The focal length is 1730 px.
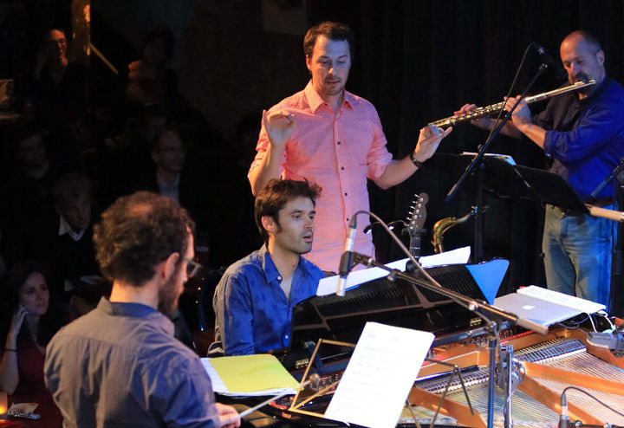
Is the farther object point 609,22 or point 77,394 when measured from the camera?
point 609,22

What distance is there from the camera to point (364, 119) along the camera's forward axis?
26.7ft

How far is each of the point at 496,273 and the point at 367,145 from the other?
2006mm

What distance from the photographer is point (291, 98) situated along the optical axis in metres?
8.18

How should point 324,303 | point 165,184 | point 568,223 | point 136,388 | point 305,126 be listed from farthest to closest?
point 165,184
point 568,223
point 305,126
point 324,303
point 136,388

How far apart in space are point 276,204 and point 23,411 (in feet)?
6.33

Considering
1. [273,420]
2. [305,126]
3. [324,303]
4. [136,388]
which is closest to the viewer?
[136,388]

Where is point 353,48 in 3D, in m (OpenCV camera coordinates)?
(0.19, -0.75, 7.86)

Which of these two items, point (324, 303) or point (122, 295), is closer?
point (122, 295)

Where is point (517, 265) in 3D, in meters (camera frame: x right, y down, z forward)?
(1.27, 0.32, 10.73)

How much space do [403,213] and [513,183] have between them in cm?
281

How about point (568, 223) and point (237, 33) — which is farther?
point (237, 33)

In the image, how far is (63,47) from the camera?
37.8ft

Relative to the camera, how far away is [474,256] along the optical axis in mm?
10453

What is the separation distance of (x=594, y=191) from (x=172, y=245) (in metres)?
5.12

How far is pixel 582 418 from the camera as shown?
5.21 meters

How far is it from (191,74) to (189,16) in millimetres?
415

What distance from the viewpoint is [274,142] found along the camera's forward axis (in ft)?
23.7

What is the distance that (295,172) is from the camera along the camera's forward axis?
806cm

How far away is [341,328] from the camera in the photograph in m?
5.92

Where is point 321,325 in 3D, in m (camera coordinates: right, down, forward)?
(0.03, 0.38, 5.84)

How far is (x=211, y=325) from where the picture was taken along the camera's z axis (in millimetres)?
10336

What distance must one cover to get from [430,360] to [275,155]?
2.32m
